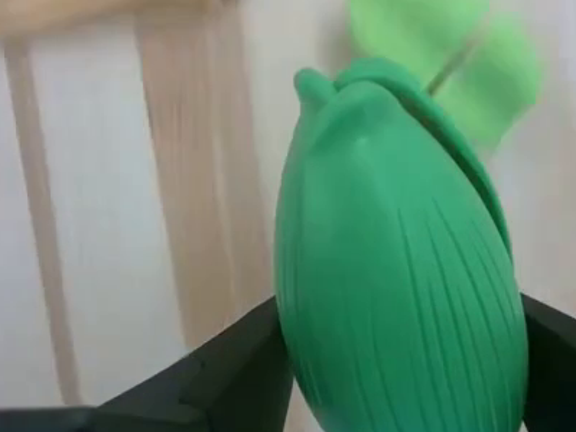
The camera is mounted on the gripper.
Input: The green ribbed vegetable closer than 0.9 in to the fingertips?
(a) No (b) Yes
Output: a
